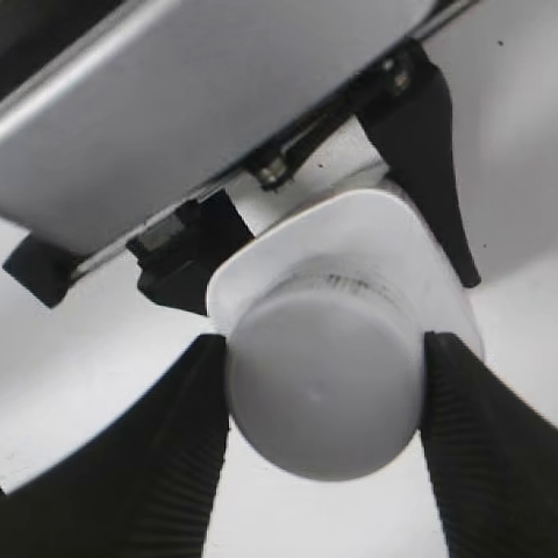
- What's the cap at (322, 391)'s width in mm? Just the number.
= 34
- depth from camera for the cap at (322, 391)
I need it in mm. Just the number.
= 98
